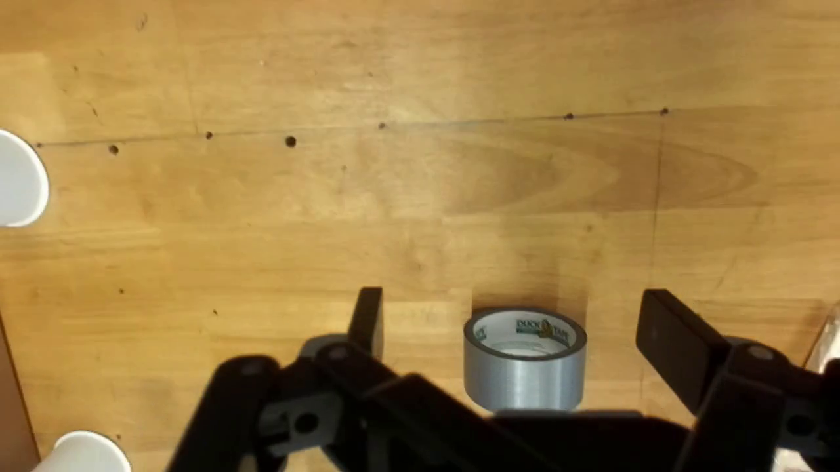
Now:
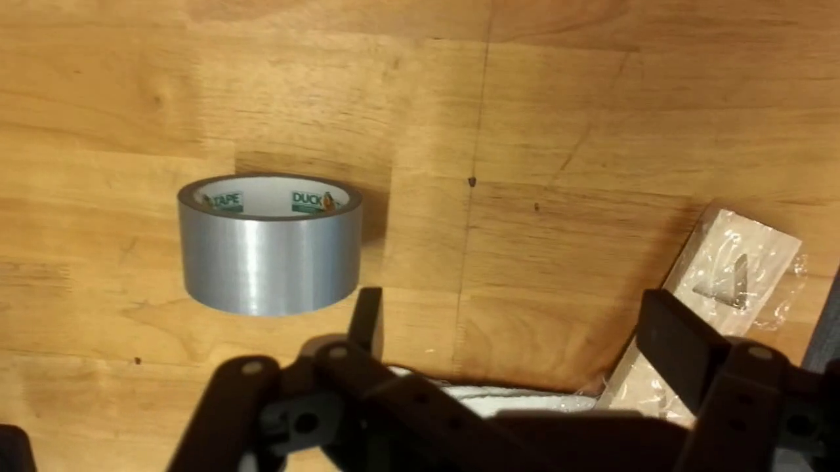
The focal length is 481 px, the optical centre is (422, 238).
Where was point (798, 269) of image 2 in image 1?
out of view
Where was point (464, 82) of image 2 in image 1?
[639, 237]
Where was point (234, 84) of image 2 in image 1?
[473, 252]
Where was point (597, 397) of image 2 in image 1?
hidden
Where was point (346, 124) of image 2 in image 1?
[553, 271]
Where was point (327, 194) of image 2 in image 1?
[544, 320]
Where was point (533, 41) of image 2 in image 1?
[689, 206]
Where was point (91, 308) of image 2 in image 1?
hidden
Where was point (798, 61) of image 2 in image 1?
out of view
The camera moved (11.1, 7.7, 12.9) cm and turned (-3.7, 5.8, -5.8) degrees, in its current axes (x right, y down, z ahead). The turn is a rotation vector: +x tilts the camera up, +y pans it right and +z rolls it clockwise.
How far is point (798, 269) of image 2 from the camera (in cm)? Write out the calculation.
Match in image 1: out of view, so can't triangulate
Depth ≈ 29.9 cm
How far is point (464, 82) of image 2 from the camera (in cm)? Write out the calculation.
Match in image 1: (639, 237)
Lens distortion: small
Corrected for the turn = (639, 237) rotated by (3.7, -5.8, 5.8) degrees = (584, 225)
Parallax in y = 225 − 82 = 143 px
Pixels from centre = 225 − 238 = -13 px
Depth = (focal length × move down − pixels from centre × move ahead) / parallax = (481 × 7.7 − (-13) × 12.9) / 143 = (3703.7 − (-167.7)) / 143 = 3871.4 / 143 = 27.1 cm
